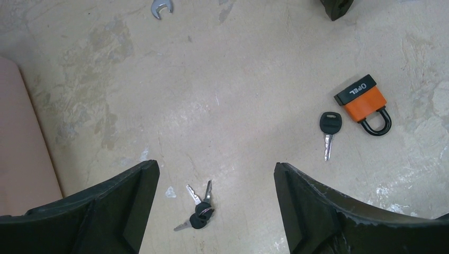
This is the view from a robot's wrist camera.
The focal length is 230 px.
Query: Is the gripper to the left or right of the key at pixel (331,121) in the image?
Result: Left.
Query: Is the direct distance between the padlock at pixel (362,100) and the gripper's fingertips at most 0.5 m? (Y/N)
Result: Y.
